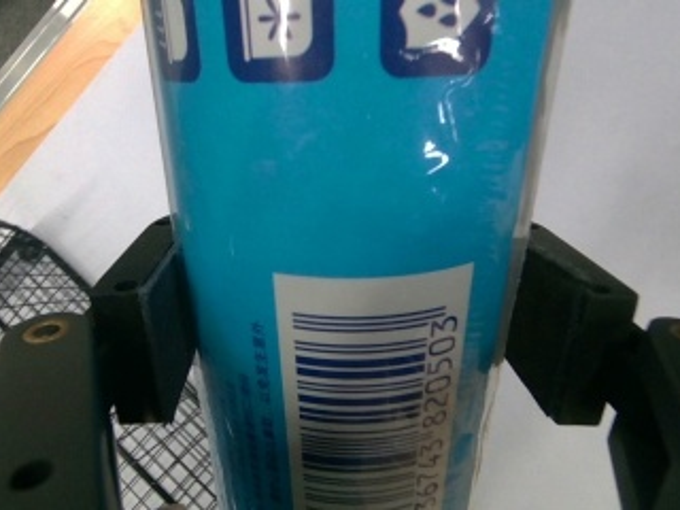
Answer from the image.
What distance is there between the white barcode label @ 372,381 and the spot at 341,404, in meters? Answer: About 0.007 meters.
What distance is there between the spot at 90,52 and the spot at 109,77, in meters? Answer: About 0.033 meters.
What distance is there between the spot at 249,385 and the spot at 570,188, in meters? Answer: About 0.285 meters.
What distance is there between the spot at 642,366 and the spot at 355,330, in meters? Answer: About 0.043 meters.
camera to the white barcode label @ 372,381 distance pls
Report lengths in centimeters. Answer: Its depth is about 7.1 centimeters.
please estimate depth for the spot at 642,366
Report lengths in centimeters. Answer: I'd estimate 7.1 centimeters.
